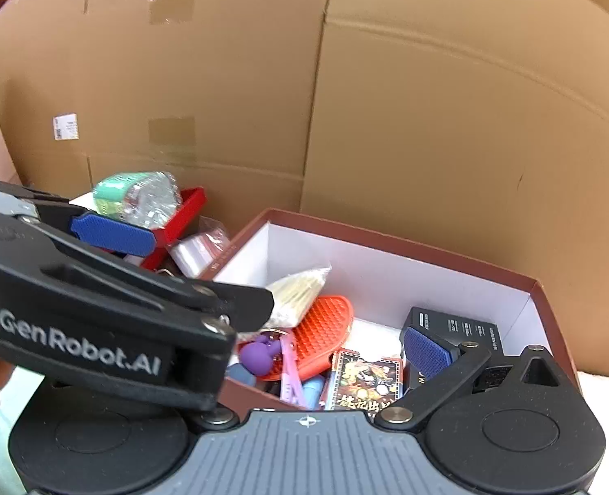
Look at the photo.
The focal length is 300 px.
The direct distance between the green label at column 137, row 196 and the purple toy at column 259, row 353 works out to 170 mm.
Looking through the camera, the green label at column 137, row 196 is about 238 mm away.
Seen from the camera, the purple toy at column 259, row 353 lies at a depth of 228 mm.
When the black carton at column 456, row 327 and the surface at column 307, row 474 are compared by camera distance, the farther is the black carton at column 456, row 327.
From the camera's viewpoint, the farther of the surface at column 467, row 377 and the surface at column 491, row 304 is the surface at column 491, row 304.
Relative to the camera, the card pack at column 366, row 382 sits at a depth of 216 mm.
The depth of the surface at column 87, row 119 is 328 mm.
The camera is separated from the surface at column 386, row 361 by 234 mm.
